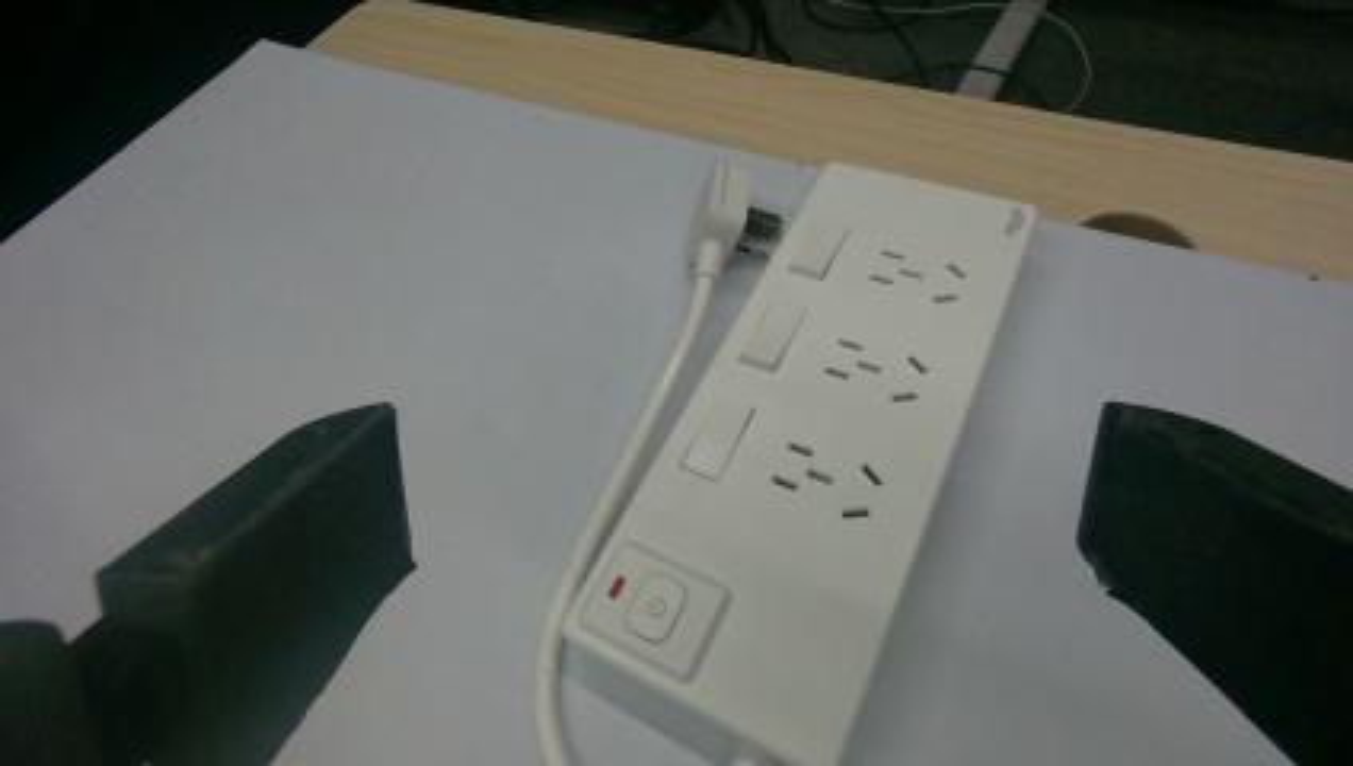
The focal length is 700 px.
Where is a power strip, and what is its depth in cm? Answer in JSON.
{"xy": [738, 595], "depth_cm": 20.1}
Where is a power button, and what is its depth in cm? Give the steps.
Location: (658, 598)
Edges: (641, 637), (669, 580)
Size in the image = √((669 − 641)² + (637 − 580)²) = 64 px
Real size ≈ 1.8 cm
Distance = focal length × real size / size in the image = 700 × 1.8 / 64 = 19.7 cm
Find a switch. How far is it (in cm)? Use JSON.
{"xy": [764, 352], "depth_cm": 24.4}
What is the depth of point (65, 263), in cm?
37.7
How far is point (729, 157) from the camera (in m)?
0.341
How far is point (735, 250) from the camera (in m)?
0.304
